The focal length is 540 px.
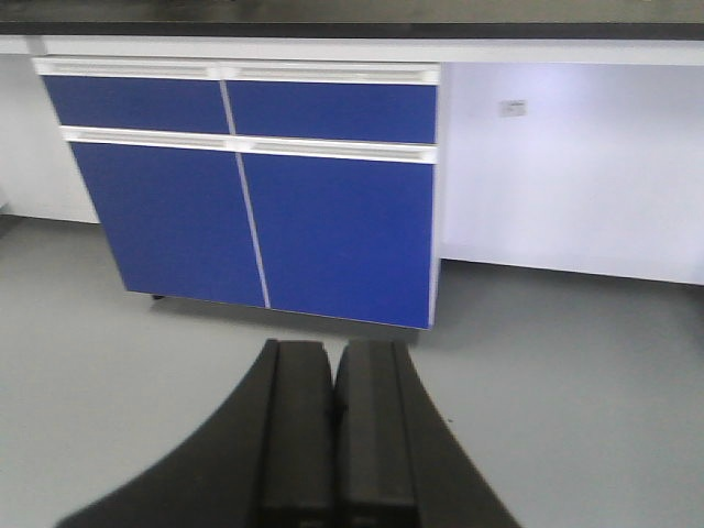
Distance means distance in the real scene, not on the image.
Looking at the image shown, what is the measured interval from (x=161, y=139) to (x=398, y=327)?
0.615 meters

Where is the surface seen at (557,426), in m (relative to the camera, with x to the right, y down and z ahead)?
(0.453, 0.389, 1.139)

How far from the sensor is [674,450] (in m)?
1.077

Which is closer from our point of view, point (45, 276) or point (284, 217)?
point (284, 217)

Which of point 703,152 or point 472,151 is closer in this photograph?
point 703,152

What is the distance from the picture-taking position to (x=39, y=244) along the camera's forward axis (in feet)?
6.105

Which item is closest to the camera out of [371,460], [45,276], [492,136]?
[371,460]

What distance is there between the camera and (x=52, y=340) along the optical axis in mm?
1466

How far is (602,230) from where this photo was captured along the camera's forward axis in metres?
1.301

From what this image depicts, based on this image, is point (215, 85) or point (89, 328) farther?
point (89, 328)

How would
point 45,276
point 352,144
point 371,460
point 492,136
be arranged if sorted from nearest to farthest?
point 371,460 → point 352,144 → point 492,136 → point 45,276

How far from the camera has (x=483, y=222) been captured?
1391 millimetres

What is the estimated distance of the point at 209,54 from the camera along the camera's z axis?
3.169 feet

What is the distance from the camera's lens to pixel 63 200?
69.71 inches

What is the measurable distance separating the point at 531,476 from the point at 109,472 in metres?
0.849

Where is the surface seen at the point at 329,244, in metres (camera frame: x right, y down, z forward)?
(-0.020, 0.010, 1.088)

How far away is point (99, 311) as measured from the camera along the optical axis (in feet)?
5.001

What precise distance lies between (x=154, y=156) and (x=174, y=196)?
0.091 m

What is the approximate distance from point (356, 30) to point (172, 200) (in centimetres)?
53.6

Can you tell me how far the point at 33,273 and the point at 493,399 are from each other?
1.431 metres

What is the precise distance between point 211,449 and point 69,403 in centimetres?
140.0

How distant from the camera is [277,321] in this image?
1.259m

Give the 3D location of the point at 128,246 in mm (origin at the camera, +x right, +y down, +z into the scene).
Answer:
(-458, 16, 1184)
